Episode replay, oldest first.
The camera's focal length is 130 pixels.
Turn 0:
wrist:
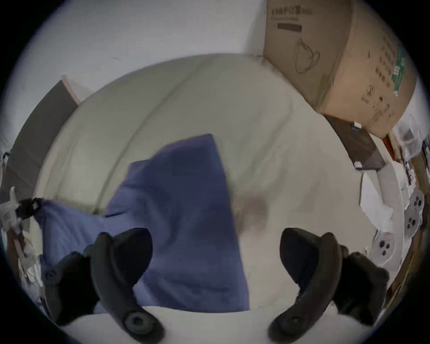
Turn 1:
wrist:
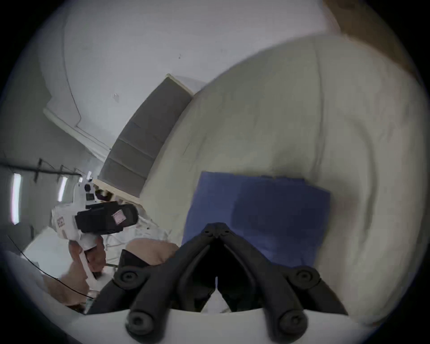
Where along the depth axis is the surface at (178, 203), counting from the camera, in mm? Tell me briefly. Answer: Around 372 mm.
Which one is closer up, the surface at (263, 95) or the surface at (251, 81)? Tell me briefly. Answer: The nearer one is the surface at (263, 95).
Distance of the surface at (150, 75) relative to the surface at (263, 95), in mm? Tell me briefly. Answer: I get 1426 mm.
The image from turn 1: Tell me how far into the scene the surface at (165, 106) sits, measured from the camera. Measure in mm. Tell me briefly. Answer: I'd say 990 mm.
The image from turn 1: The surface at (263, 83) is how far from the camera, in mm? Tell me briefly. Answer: It's roughly 336 mm from the lens.
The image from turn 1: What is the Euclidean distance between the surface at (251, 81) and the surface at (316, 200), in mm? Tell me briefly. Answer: Around 488 mm, point to point.
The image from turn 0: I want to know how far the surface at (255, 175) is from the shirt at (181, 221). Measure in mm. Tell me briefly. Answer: About 105 mm.
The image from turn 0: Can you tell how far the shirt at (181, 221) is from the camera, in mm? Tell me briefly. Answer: About 134 mm from the camera.
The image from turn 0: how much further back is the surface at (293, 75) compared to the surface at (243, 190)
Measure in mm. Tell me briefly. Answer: Around 140 mm, I think.
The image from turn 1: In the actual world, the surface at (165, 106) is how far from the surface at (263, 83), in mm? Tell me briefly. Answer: Around 940 mm, point to point.
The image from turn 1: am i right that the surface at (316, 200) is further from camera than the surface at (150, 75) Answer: no
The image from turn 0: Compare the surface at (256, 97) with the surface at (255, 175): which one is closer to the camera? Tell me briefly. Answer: That would be the surface at (255, 175).
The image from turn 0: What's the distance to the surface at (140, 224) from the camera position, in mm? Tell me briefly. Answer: Maybe 143 mm.
